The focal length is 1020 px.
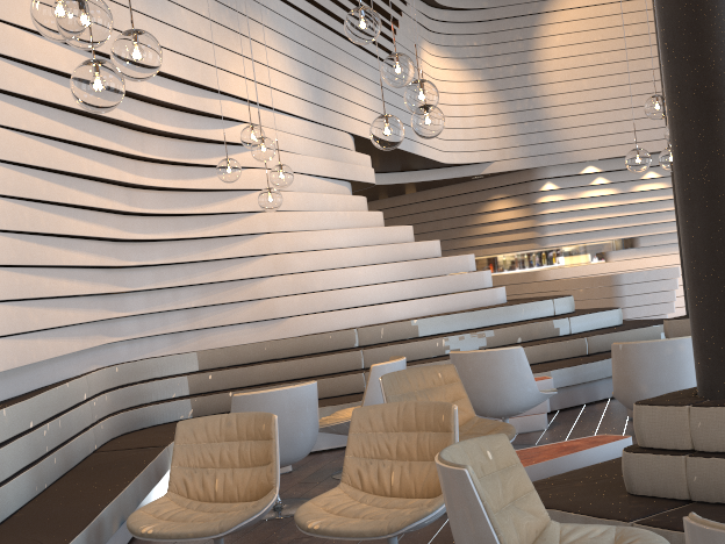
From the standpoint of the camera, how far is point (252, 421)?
484 cm

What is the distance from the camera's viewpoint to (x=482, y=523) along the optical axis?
2934mm

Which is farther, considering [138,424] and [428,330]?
[428,330]

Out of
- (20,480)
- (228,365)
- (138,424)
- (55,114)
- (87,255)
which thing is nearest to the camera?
(20,480)

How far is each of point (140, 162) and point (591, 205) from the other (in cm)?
1084

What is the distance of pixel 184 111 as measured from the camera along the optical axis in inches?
298

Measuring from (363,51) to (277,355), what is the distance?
468cm

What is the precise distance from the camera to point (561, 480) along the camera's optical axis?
4439 mm

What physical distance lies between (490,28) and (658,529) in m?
13.4

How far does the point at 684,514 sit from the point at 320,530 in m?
1.39

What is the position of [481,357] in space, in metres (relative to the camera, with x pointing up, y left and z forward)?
(-0.57, -0.79, 6.83)

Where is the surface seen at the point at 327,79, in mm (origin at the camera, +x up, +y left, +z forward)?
(1940, 360, 10464)

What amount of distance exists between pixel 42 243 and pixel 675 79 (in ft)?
11.8

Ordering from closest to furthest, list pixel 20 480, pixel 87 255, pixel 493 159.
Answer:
pixel 20 480, pixel 87 255, pixel 493 159

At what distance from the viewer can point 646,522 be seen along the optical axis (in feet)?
11.9

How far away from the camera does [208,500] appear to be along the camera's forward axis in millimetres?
4799

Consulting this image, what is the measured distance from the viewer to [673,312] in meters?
16.1

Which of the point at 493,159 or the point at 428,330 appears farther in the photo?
the point at 493,159

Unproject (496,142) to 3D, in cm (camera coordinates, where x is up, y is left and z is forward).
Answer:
(201, -209, 1610)

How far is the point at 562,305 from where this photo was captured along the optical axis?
32.9 feet

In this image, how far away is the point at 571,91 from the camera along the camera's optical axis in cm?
1602

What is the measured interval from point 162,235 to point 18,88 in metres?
2.36

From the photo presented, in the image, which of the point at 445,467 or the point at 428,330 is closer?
the point at 445,467
